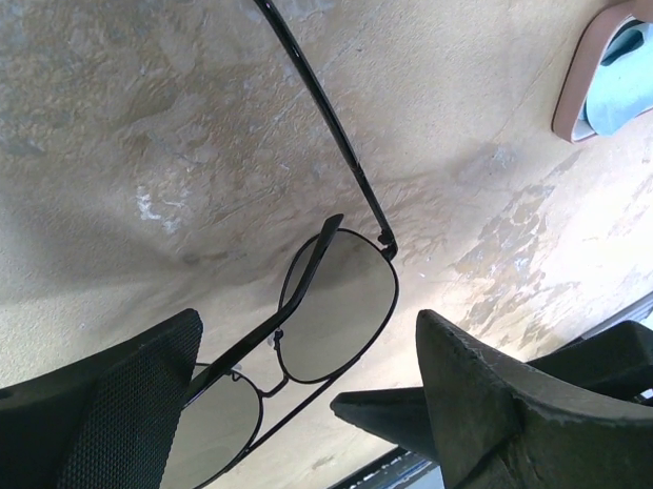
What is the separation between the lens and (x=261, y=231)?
0.167 m

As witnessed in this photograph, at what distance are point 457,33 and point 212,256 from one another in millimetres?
131

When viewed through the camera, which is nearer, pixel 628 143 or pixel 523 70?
pixel 523 70

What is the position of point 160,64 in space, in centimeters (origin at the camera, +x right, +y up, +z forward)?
(-4.6, 5.0, 11.3)

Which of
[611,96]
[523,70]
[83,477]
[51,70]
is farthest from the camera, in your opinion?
[611,96]

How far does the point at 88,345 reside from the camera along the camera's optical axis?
0.154m

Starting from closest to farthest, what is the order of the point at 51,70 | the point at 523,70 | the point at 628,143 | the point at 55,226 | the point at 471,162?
the point at 51,70 → the point at 55,226 → the point at 523,70 → the point at 471,162 → the point at 628,143

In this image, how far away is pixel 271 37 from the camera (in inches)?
4.91

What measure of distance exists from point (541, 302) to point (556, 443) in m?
0.405

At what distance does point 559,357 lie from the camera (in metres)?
0.153

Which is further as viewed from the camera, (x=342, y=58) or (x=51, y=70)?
(x=342, y=58)

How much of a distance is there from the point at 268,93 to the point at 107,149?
52 millimetres

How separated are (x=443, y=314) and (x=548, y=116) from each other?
0.500ft

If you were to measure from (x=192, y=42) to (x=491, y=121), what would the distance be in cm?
15.0

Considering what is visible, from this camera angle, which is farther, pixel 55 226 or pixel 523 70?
pixel 523 70

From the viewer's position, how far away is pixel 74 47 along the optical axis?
0.333 ft

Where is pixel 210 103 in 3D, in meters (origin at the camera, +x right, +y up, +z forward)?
(-0.036, 0.043, 0.127)

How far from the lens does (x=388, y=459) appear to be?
0.447 meters

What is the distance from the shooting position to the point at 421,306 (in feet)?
0.920

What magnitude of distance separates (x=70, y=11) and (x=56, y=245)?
0.067 m

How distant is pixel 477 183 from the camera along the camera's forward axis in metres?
0.229

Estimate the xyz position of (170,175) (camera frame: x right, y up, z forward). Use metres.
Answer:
(-0.051, 0.022, 0.133)

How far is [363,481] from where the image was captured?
440mm
